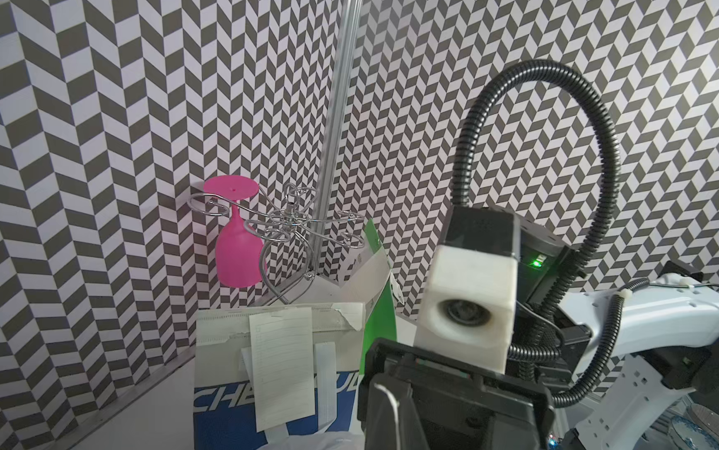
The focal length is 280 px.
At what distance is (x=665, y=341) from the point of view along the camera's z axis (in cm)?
24.8

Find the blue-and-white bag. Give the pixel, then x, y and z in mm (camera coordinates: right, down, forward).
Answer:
(221, 441), at (-165, 244, 332)

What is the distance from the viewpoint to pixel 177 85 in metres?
0.41

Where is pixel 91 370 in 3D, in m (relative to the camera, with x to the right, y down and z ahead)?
(-0.387, 0.200, 0.429)

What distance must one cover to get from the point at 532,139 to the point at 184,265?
0.73 metres

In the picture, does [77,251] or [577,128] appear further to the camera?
[577,128]

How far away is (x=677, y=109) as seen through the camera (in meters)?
0.48

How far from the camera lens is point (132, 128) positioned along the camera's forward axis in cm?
38.4

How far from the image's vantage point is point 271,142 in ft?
1.99

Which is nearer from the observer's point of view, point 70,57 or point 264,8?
point 70,57

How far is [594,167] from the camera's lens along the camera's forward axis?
0.56 m

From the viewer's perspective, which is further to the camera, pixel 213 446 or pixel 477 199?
pixel 477 199

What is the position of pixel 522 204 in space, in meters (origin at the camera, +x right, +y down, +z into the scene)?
(0.392, -0.045, 0.635)

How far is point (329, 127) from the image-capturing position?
2.453ft

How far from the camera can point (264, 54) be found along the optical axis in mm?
517

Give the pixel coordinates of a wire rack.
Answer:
(290,217)

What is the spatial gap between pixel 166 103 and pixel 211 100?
0.217 ft

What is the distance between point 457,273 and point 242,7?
20.25 inches

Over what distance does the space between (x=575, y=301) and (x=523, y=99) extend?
0.48 metres
